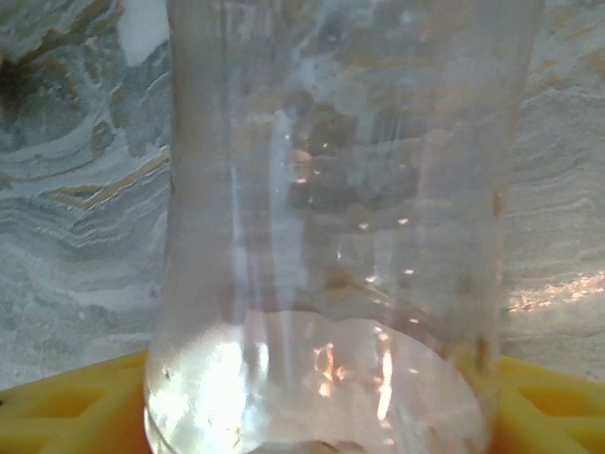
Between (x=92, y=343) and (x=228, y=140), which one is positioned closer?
(x=228, y=140)

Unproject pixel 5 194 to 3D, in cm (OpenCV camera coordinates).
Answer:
(-9.3, -1.0, 11.3)

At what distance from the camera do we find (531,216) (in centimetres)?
8.9

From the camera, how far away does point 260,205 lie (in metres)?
0.099

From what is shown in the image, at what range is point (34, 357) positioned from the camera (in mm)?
124

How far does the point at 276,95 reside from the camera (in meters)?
0.093

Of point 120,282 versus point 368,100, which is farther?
point 120,282

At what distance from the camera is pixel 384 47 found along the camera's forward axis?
8.7 centimetres

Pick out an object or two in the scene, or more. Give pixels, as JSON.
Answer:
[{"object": "clear label-less bottle", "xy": [331, 189]}]

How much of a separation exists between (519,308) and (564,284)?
0.012m

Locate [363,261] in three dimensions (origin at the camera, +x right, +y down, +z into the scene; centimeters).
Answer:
(1.5, 0.9, 9.8)

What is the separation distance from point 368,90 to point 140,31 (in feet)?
0.201

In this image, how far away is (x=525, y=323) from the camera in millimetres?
95

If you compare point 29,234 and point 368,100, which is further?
point 29,234

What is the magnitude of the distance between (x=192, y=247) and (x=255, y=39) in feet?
0.188

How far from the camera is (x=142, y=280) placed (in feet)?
0.363

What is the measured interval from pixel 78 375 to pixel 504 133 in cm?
10.6

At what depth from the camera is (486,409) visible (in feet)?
0.226
